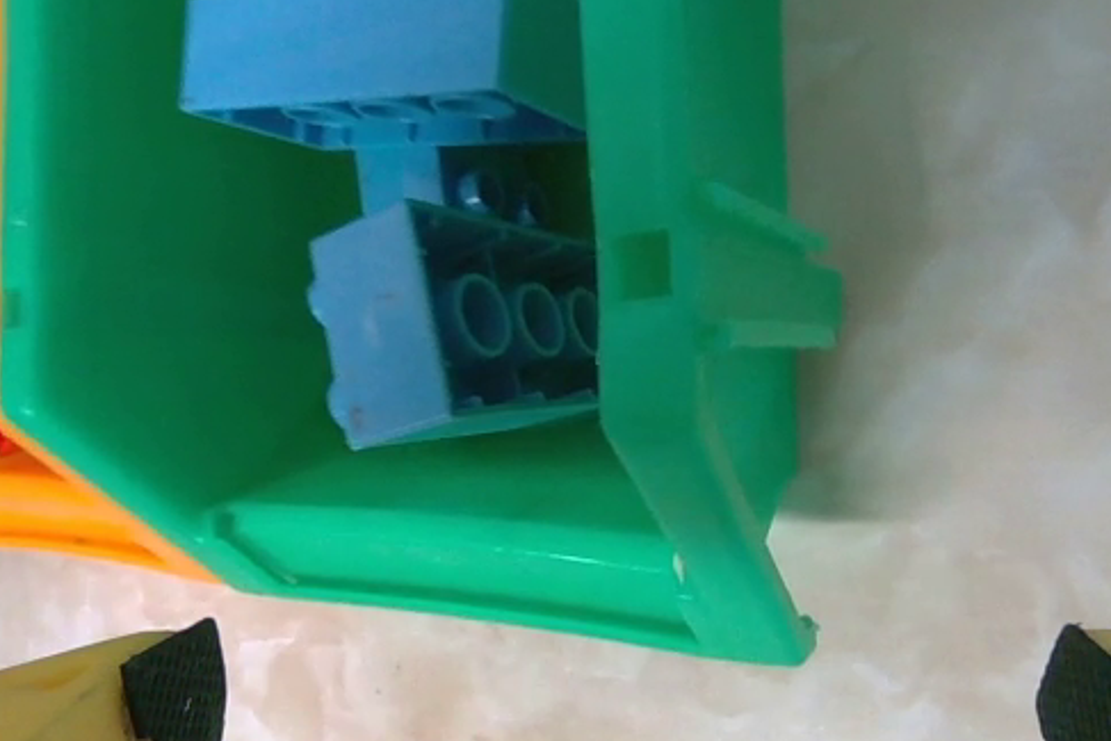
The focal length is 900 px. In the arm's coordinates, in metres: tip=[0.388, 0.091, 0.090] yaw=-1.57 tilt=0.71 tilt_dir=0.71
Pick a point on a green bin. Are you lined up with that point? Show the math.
Green bin: at (692, 375)
Where the gripper would land if lowered straight down: (740, 613)
Error right in the picture ≈ 0.009 m (measured parallel to the ground, though from here the point appears left of the landing spot)
Error up in the picture ≈ 0.032 m
Picture right, in the arm's axes = (cos(yaw), sin(yaw)) = (cos(-1.57), sin(-1.57)) = (0.001, -1.000)
Picture up, in the arm's axes = (-sin(yaw), cos(yaw)) = (1.000, 0.001)
Move = error right · picture right + error up · picture up = 0.009 · (0.001, -1.000) + 0.032 · (1.000, 0.001) = (0.032, -0.009) m
Target = tip + move = (0.388, 0.091) + (0.032, -0.009) = (0.420, 0.082) m
Distance to move = √(0.032² + (-0.009)²) = 0.033 m
Lined up (within 0.02 m)? 0.033 ≥ 0.02, so no
